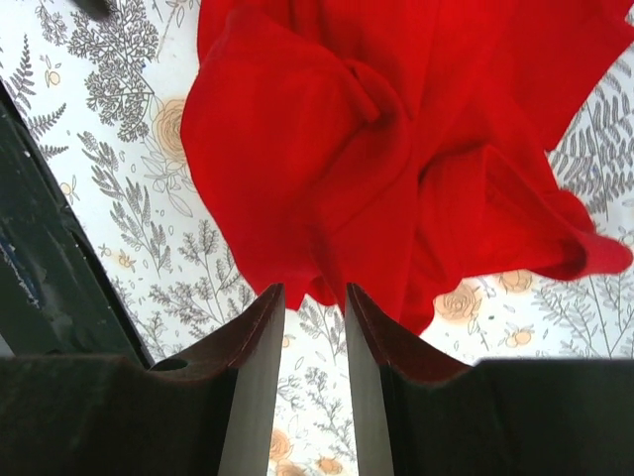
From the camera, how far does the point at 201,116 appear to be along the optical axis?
166 millimetres

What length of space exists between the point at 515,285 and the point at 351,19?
0.183 metres

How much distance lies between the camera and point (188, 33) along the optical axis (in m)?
0.222

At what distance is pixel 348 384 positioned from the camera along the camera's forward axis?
295mm

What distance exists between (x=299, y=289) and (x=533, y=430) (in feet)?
0.614

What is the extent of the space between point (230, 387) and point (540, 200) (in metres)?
0.194

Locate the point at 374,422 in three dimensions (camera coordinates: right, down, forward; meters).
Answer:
(0.011, 0.034, 0.074)

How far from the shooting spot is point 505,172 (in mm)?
202

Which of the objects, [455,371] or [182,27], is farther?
[182,27]

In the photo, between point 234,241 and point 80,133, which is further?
point 80,133

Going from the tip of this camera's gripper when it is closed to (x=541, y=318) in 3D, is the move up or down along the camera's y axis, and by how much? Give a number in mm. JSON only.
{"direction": "down", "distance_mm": 31}

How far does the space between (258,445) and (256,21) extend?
15.0 cm

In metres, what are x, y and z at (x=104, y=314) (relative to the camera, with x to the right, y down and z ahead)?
(-0.172, 0.059, 0.313)

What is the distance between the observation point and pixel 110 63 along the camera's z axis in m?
0.236

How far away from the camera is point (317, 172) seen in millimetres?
161

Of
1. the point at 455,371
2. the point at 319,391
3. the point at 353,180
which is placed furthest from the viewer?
the point at 319,391

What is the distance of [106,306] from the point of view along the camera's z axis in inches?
12.19

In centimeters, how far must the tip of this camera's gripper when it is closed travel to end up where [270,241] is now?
4.3

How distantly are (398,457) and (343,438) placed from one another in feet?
0.927

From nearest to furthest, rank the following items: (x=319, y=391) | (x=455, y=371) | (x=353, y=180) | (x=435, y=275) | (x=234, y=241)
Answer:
(x=455, y=371)
(x=353, y=180)
(x=234, y=241)
(x=435, y=275)
(x=319, y=391)

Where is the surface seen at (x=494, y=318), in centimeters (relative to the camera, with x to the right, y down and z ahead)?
(11.8, 5.1, 25.6)

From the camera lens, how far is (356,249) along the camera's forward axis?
6.25 inches

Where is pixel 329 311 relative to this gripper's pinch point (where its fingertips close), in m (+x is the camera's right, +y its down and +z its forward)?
(0.010, 0.030, 0.125)

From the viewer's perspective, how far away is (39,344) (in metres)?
0.333

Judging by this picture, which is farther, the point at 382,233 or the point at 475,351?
the point at 475,351

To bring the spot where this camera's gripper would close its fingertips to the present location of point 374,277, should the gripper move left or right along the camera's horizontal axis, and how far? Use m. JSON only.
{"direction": "right", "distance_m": 0.026}

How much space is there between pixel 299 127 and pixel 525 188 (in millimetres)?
127
